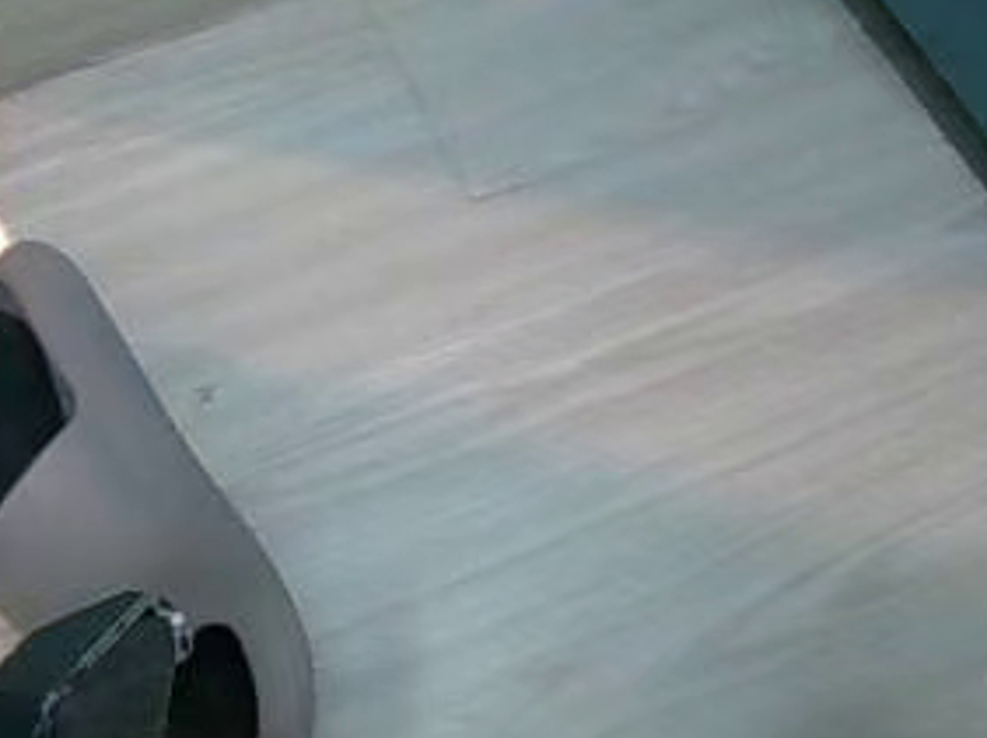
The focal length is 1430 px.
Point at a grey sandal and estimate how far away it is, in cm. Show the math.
Pixel: (117, 512)
Edges: (7, 616), (212, 481)
Apparent span = sqrt((212 - 7)^2 + (616 - 481)^2) = 245 px
True span ≈ 9.3 cm
Depth = focal length * true span / apparent span = 1430 * 9.3 / 245 = 54.3 cm
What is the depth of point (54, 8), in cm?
72.7
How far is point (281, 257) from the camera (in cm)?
71.5
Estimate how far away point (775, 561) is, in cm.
64.6
